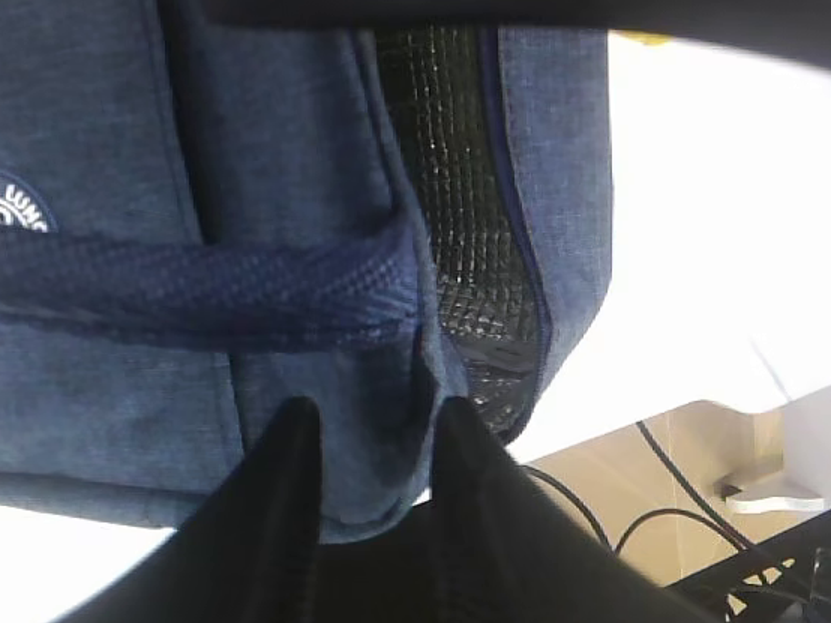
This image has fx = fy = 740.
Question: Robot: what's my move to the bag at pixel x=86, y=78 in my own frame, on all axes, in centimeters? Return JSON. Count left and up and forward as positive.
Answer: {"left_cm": 6.2, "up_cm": 5.1, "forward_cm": 6.0}

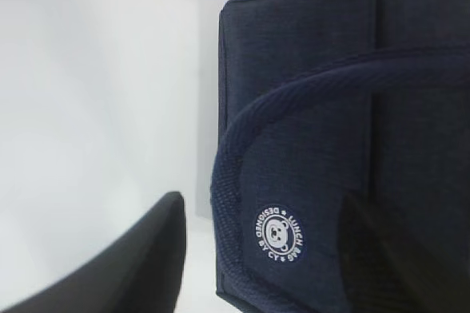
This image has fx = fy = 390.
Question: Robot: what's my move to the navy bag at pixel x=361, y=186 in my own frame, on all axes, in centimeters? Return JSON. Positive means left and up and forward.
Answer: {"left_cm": -3.0, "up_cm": 0.9, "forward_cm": 0.5}

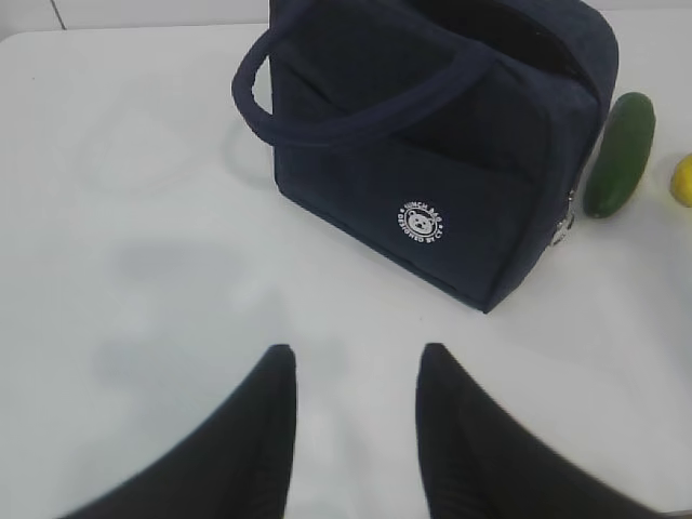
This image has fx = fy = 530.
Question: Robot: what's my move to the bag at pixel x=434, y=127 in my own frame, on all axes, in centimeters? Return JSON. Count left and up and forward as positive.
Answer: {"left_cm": -4.7, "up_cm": 2.5, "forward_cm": 20.8}

